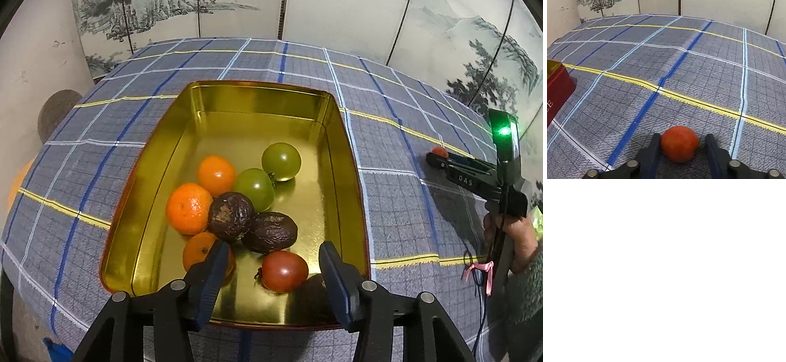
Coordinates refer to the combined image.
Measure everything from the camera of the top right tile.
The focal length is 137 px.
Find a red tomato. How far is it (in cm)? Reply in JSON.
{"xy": [679, 143], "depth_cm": 10.0}
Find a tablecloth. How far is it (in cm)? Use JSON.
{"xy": [706, 76], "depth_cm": 18.7}
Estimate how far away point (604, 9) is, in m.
0.961
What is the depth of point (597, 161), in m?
0.107
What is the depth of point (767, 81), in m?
0.186
